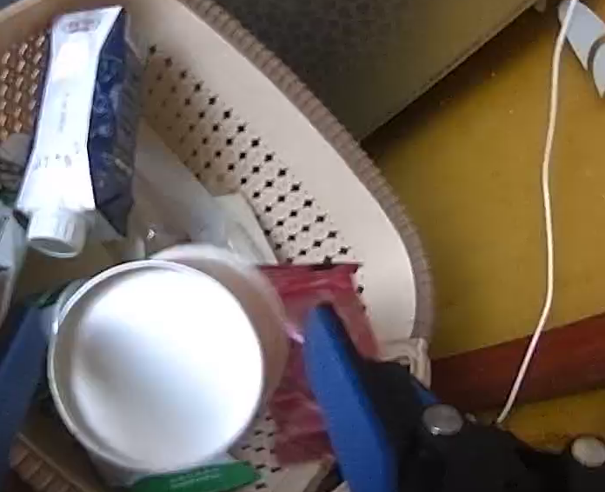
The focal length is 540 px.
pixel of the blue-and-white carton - (89, 113)
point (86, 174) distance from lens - 9.1 inches
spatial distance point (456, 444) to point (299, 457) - 7.3 inches
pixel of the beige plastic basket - (233, 126)
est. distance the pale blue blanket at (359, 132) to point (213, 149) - no pale blue blanket visible
